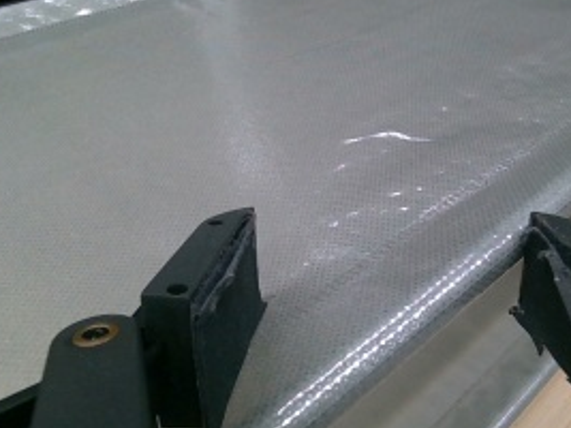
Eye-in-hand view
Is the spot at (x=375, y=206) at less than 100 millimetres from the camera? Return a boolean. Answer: False
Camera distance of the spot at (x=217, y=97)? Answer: 263 millimetres
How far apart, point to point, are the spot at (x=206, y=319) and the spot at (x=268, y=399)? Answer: 21 millimetres
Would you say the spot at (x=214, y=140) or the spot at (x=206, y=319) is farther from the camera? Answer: The spot at (x=214, y=140)
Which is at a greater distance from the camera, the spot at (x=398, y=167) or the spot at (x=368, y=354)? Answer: The spot at (x=398, y=167)
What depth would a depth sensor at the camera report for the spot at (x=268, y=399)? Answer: 86 millimetres
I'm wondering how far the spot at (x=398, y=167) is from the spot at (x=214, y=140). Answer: 91 millimetres
